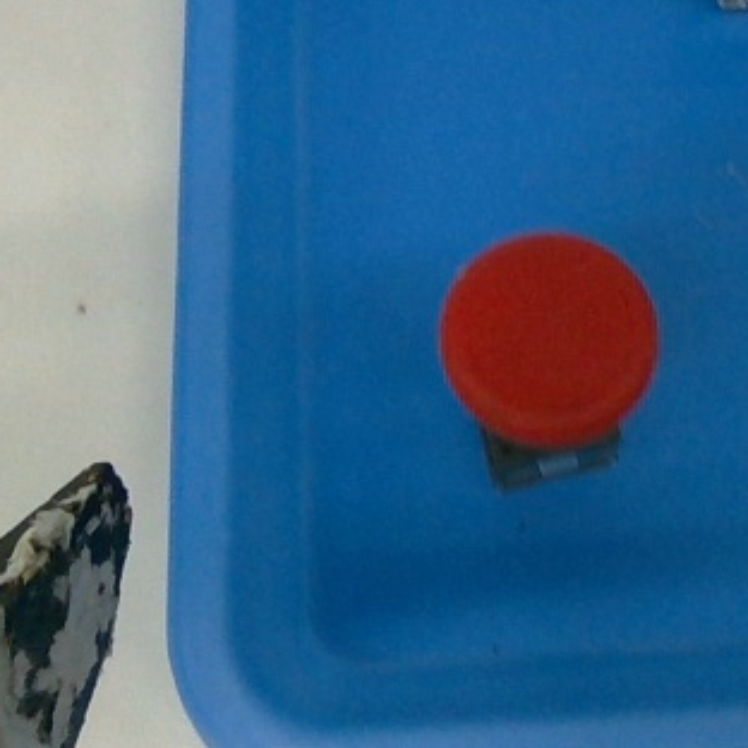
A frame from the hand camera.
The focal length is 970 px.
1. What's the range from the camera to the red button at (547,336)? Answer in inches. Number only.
7
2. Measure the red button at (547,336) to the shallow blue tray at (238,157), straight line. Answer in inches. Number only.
4
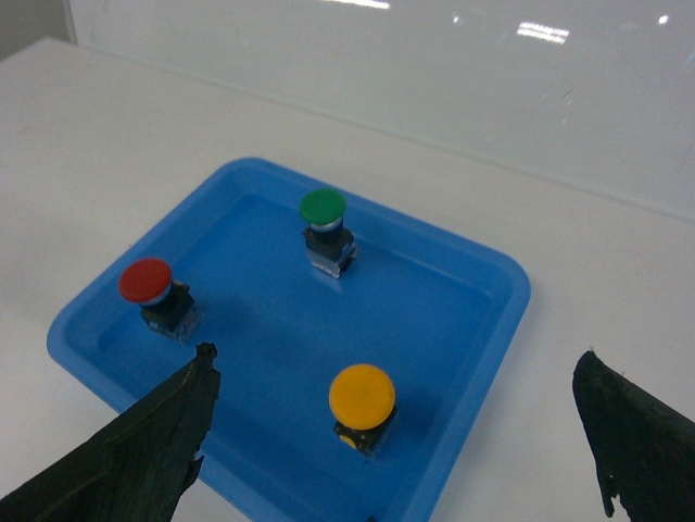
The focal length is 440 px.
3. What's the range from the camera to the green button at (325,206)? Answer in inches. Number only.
13
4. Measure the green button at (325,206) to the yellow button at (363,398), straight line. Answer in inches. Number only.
6
